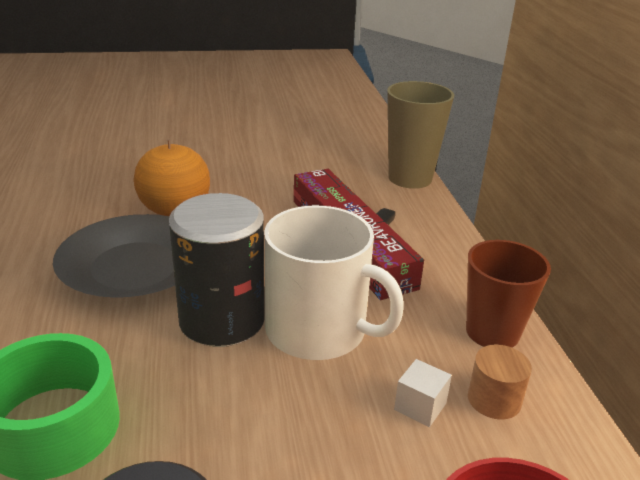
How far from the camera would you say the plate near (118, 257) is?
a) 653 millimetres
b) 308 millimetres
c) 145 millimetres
a)
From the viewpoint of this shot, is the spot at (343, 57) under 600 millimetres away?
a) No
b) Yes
a)
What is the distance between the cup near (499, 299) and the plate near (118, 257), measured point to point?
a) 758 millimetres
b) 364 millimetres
b)
